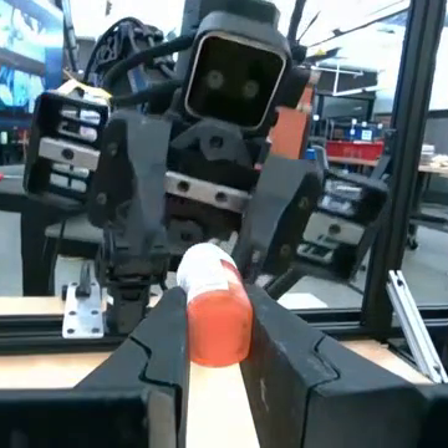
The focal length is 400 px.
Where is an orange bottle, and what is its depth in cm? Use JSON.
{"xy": [208, 274], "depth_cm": 10.5}
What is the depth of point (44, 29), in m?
1.302
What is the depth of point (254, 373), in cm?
8.6
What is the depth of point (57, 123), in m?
0.200
